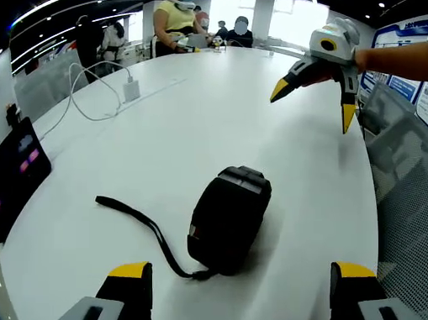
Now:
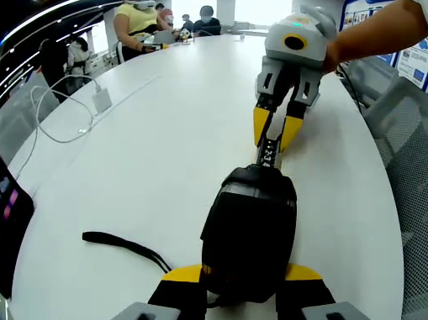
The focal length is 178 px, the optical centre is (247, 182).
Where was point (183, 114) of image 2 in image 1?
[203, 117]
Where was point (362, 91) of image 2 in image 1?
[380, 124]
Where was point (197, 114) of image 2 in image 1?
[214, 119]
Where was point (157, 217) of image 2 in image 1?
[163, 195]
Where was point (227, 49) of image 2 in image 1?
[255, 63]
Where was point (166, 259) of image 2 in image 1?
[162, 228]
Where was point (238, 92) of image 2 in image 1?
[255, 106]
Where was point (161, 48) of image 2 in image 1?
[192, 51]
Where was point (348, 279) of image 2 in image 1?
[318, 282]
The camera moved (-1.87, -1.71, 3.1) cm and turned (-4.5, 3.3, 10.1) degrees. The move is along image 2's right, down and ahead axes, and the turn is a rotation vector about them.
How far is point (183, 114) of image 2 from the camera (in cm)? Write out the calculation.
In image 1: (203, 117)
Lens distortion: too large to triangulate
Depth ≈ 28.3 cm
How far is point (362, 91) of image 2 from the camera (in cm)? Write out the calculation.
In image 1: (380, 124)
Lens distortion: too large to triangulate
Depth ≈ 109.0 cm
